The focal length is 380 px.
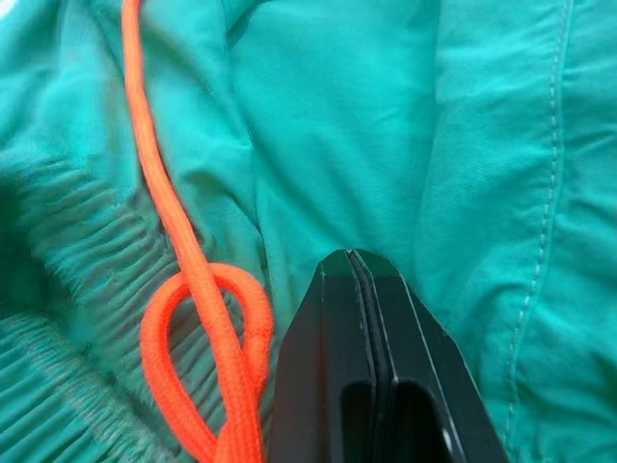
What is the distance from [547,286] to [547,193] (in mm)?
18

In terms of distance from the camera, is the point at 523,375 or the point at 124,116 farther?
the point at 124,116

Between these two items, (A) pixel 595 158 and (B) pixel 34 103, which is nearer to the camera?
(A) pixel 595 158

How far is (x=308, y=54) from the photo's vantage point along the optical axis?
4.11 inches

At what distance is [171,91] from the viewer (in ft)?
0.34

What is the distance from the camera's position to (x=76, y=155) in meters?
0.09

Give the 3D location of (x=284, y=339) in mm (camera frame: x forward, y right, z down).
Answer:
(66, -4, 19)

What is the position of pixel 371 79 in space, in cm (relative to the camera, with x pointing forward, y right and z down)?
(9.9, 1.7, -4.0)

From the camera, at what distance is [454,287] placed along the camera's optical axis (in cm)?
8.0

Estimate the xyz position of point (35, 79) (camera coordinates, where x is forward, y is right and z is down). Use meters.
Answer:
(0.112, -0.082, -0.046)

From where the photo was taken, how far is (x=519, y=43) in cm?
7.7

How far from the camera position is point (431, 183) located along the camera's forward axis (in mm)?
86

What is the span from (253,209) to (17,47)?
9.8 centimetres

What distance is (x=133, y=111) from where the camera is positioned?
101 millimetres

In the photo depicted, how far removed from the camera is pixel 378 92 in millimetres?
98

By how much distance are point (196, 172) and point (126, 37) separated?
53mm

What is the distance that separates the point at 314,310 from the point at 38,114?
9.3 centimetres

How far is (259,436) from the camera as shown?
0.07m
